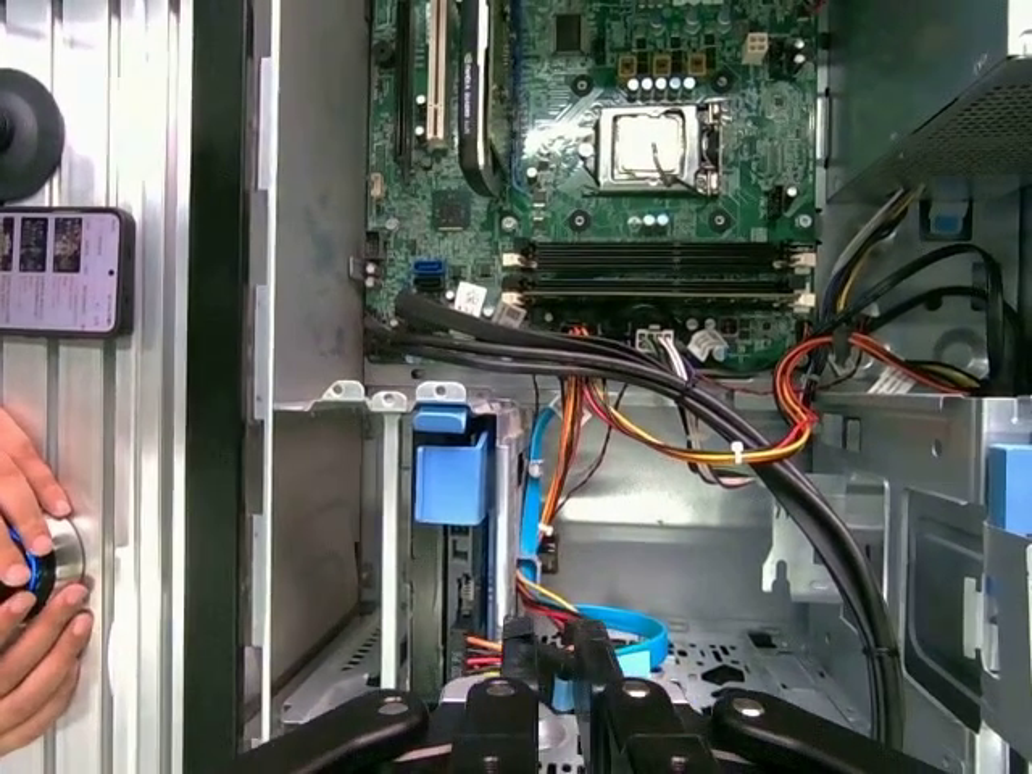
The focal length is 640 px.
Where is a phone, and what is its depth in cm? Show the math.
Location: (65, 271)
Edges: (66, 335), (68, 208)
Apparent size = sqrt((68 - 66)^2 + (335 - 208)^2) = 127 px
Physical size ≈ 7.8 cm
Distance from the camera = focal length * physical size / apparent size = 640 * 7.8 / 127 = 39.3 cm
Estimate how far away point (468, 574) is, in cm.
22.0
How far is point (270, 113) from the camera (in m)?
0.210
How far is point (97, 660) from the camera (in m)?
0.401
